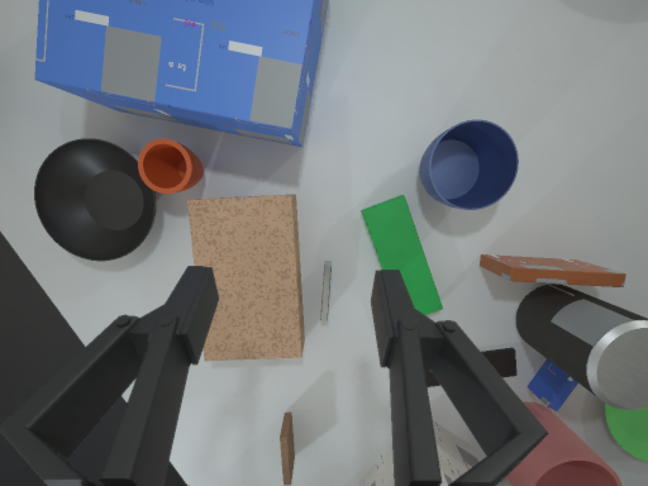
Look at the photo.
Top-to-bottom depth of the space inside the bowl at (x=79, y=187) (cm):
2.9
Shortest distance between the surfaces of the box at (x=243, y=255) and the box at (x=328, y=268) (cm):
1.9
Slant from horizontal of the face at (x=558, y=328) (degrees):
90
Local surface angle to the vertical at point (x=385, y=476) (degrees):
0
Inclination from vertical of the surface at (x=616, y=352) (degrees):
90
